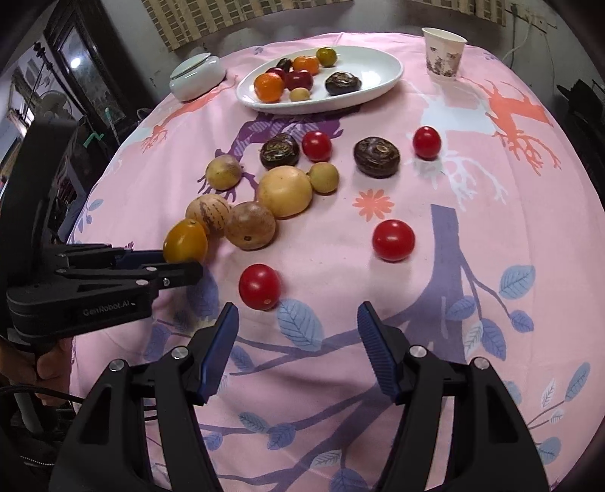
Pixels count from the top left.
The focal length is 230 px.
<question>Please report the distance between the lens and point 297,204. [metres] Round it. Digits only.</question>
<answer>0.18</answer>
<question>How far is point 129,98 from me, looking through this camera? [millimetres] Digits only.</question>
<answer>919</answer>
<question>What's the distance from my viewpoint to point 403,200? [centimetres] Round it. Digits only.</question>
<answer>18</answer>
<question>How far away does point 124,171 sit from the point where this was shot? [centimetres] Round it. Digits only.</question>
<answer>34</answer>
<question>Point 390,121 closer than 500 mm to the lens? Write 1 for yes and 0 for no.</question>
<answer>1</answer>
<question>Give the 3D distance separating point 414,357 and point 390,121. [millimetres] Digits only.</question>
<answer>250</answer>
